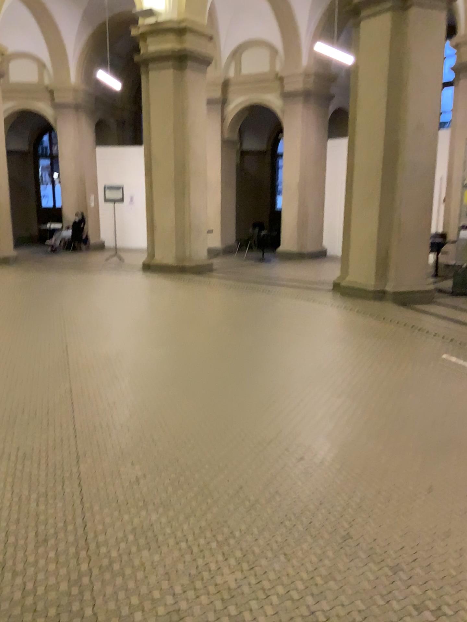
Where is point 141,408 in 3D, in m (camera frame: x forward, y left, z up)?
(3.50, 0.62, -0.70)

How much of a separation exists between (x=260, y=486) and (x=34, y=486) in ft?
3.65

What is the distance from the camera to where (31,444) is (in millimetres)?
2986

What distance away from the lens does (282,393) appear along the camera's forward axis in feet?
12.5

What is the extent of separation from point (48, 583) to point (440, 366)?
11.7 feet

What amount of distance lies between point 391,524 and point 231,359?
8.10ft

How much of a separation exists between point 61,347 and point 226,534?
315 cm

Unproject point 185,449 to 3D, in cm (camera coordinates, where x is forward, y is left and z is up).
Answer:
(293, 27, -82)

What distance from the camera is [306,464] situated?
278 cm

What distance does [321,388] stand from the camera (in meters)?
3.91

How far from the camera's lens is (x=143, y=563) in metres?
2.00

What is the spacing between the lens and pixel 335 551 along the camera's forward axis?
208 centimetres

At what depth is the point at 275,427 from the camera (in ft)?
10.6

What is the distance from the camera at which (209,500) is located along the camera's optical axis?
2.42 m

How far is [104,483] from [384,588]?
138 centimetres

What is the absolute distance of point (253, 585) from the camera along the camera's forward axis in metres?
1.89

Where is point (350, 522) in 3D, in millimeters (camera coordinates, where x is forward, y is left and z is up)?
(2273, -517, -959)
